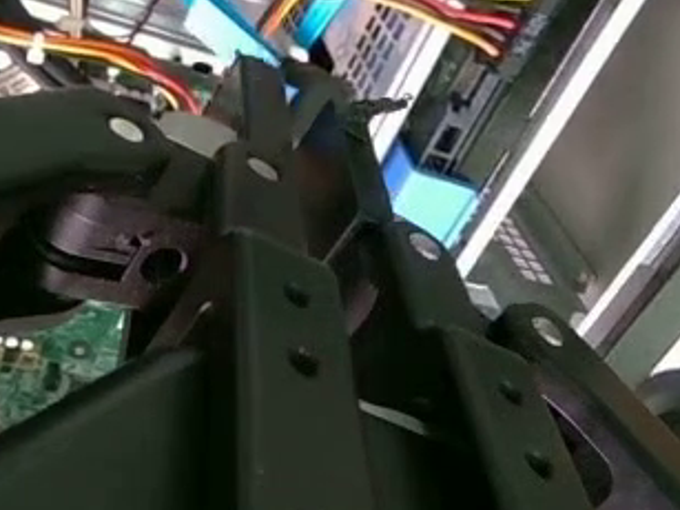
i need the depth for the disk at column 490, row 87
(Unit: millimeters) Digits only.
227
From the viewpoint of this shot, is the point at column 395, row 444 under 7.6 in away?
yes
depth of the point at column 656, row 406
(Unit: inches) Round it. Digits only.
23
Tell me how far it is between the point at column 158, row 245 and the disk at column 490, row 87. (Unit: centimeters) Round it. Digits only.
14
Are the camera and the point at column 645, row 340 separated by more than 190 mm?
yes
